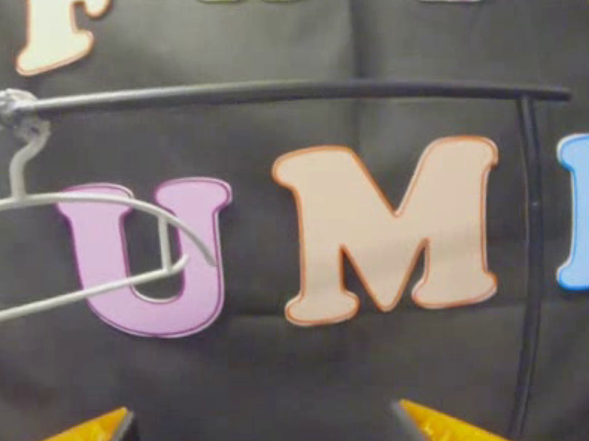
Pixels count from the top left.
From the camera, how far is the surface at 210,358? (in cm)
74.1
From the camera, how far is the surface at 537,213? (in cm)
44.6
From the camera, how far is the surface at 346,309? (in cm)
72.5
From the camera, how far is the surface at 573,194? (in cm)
70.6
